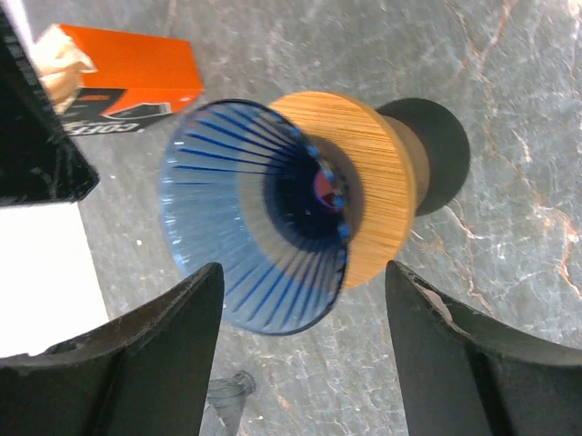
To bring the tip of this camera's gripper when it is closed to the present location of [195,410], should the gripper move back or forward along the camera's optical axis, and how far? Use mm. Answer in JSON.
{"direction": "back", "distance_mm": 39}

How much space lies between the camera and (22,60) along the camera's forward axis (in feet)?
0.353

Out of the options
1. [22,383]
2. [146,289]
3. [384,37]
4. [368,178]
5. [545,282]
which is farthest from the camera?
[146,289]

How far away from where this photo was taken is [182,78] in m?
0.394

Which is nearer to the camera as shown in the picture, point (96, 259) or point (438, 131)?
point (438, 131)

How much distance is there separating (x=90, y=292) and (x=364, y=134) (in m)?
0.649

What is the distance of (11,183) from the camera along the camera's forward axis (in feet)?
0.403

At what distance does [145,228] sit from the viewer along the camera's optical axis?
0.544m

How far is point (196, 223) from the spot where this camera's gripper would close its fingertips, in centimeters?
6.4

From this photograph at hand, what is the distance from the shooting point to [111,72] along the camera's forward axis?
0.330 meters

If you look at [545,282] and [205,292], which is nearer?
[205,292]

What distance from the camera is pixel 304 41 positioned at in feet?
1.099

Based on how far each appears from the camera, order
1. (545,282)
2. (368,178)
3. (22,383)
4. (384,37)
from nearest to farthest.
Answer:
(22,383), (368,178), (545,282), (384,37)

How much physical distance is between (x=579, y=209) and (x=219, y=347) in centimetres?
42.6

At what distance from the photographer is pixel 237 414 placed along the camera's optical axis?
0.493m

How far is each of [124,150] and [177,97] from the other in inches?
6.51

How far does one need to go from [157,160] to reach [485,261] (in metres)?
0.384

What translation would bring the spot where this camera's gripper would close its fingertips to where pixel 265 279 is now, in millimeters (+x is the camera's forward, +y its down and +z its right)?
(39, 10, -17)

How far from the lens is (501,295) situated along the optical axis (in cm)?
29.3

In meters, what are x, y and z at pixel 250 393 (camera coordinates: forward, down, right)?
(0.501, 0.224, -0.051)

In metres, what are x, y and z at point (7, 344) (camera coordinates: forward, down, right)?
(0.594, 0.188, -0.418)

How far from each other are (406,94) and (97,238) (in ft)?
1.728

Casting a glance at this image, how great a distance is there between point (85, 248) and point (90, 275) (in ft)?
0.157

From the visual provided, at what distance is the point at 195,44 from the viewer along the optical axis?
16.05 inches

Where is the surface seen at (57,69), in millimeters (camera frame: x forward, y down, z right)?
(330, -122, -191)

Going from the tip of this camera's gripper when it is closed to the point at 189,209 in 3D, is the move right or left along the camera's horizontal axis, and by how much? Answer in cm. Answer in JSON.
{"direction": "left", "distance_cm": 5.1}

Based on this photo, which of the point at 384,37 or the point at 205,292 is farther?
the point at 384,37
